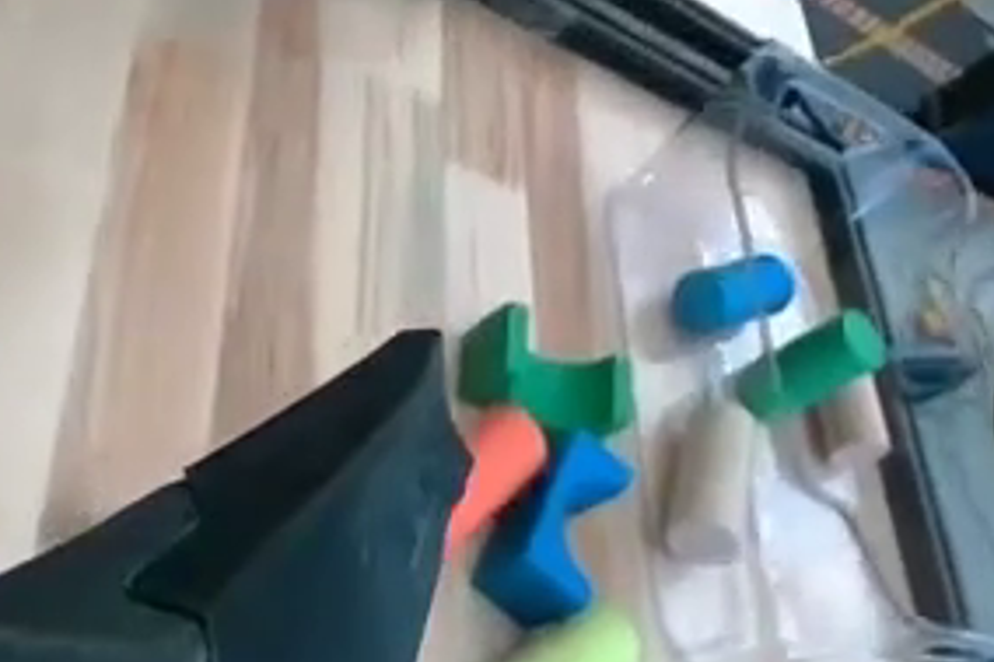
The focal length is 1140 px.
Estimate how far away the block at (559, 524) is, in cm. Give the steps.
Physical size: about 6.7 cm
Edge pixels: (515, 623), (598, 441)
Apparent size = sqrt((598 - 515)^2 + (623 - 441)^2) = 200 px
Depth = focal length * physical size / apparent size = 1140 * 6.7 / 200 = 38.2 cm
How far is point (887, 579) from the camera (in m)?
0.546
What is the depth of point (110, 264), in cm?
34.8
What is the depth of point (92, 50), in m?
0.383
